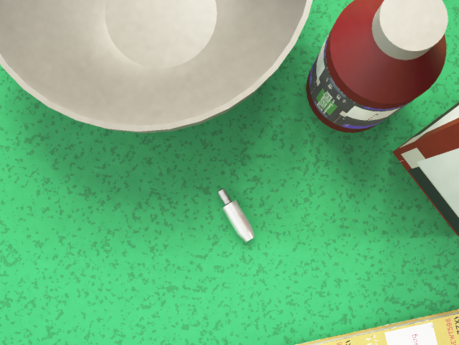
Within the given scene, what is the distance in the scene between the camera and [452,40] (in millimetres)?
368

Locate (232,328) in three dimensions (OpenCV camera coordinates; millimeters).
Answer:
(2, 100, 350)

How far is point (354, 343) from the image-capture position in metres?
0.337

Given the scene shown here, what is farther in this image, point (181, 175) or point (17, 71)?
point (181, 175)

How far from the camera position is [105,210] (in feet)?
1.172

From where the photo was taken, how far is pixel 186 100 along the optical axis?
34.2cm

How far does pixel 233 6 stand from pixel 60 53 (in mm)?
116

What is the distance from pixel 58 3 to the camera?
0.351 m

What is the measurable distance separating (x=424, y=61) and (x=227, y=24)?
147 mm

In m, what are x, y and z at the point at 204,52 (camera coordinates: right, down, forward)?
(-0.017, -0.080, 0.362)

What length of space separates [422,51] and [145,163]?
7.53 inches

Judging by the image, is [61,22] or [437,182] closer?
[437,182]

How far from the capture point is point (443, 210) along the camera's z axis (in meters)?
0.346

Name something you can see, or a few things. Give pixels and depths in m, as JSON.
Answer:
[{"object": "plug", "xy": [236, 216], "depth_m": 0.346}]

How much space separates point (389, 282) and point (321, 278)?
0.044 m

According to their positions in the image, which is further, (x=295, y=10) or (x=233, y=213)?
(x=233, y=213)

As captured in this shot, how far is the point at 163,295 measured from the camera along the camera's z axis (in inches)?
13.86

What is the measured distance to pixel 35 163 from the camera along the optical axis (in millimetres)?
360
